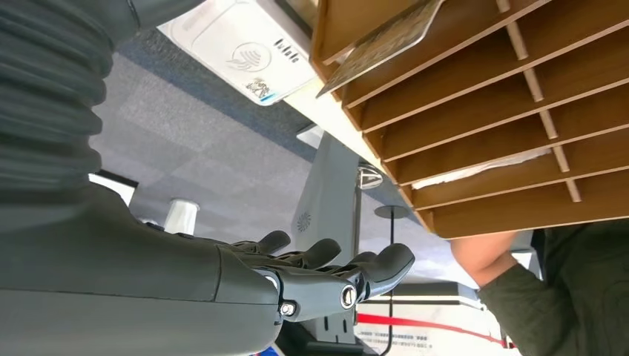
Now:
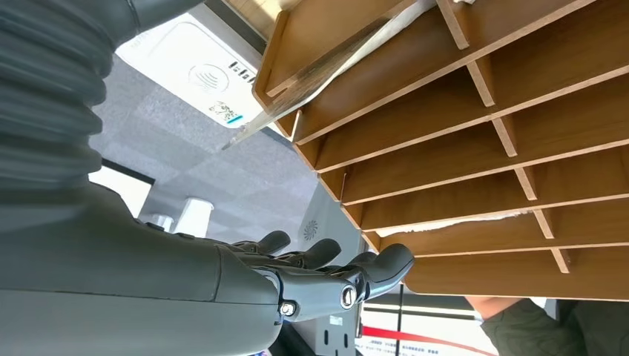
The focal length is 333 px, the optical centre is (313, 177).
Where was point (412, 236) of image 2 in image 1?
[442, 187]
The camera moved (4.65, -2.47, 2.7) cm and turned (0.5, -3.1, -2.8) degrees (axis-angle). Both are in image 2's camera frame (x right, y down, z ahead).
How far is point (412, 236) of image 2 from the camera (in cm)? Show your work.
In image 1: (442, 187)
Lens distortion: small
Corrected for the turn = (442, 187) rotated by (-0.5, 3.1, 2.8) degrees = (462, 197)
Parallax in x = 462 - 412 = 50 px
Pixels from centre = 462 - 313 = 149 px
Depth = (focal length * move right - pixels from centre * move ahead) / parallax = (333 * 4.65 - 149 * 2.7) / 50 = (1548.45 - 402.3) / 50 = 1146.15 / 50 = 22.9 cm
